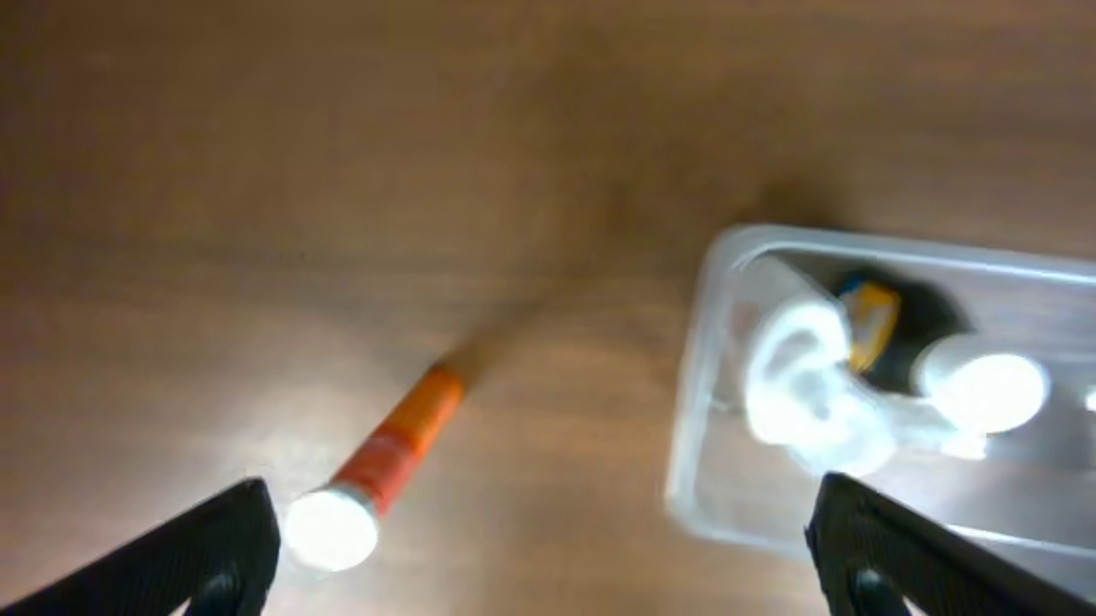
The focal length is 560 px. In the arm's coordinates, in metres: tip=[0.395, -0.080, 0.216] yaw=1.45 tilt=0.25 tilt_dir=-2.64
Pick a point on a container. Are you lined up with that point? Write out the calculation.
Container: pixel (1002, 486)
Going straight down, the gripper lands at: (606, 269)
Offset right in the image ≈ 0.228 m
Offset up in the image ≈ -0.115 m
Image right, in the arm's axes = (cos(yaw), sin(yaw)) = (cos(1.45), sin(1.45)) = (0.121, 0.993)
Image up, in the arm's axes = (-sin(yaw), cos(yaw)) = (-0.993, 0.121)
Move = offset right * image right + offset up * image up = 0.228 * (0.121, 0.993) + (-0.115) * (-0.993, 0.121) = (0.142, 0.212) m
Target = tip + move = (0.395, -0.080) + (0.142, 0.212) = (0.537, 0.132) m
Length of the move = sqrt(0.142^2 + 0.212^2) = 0.255 m
Lined up (within 0.02 m)? 0.255 >= 0.02, so no
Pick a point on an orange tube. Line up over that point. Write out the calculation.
Orange tube: pixel (379, 469)
Going straight down, the gripper lands at: (606, 269)
Offset right in the image ≈ -0.090 m
Offset up in the image ≈ -0.071 m
Image right, in the arm's axes = (cos(yaw), sin(yaw)) = (cos(1.45), sin(1.45)) = (0.121, 0.993)
Image up, in the arm's axes = (-sin(yaw), cos(yaw)) = (-0.993, 0.121)
Move = offset right * image right + offset up * image up = -0.090 * (0.121, 0.993) + (-0.071) * (-0.993, 0.121) = (0.060, -0.098) m
Target = tip + move = (0.395, -0.080) + (0.060, -0.098) = (0.455, -0.178) m
Length of the move = sqrt(0.060^2 + (-0.098)^2) = 0.115 m
Lined up before moving (within 0.02 m)? 0.115 >= 0.02, so no
